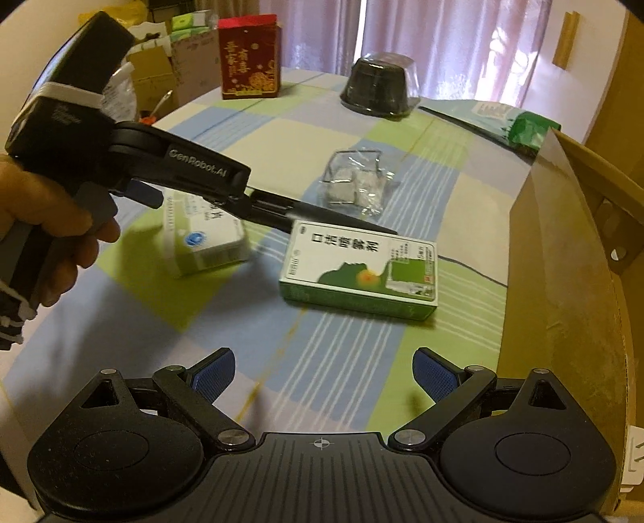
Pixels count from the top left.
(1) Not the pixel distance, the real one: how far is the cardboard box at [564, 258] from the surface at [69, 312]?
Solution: 0.395 metres
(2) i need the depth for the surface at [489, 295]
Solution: 0.242 metres
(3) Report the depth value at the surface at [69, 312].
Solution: 0.204 metres
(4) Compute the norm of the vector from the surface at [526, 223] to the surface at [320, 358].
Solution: 0.231 metres
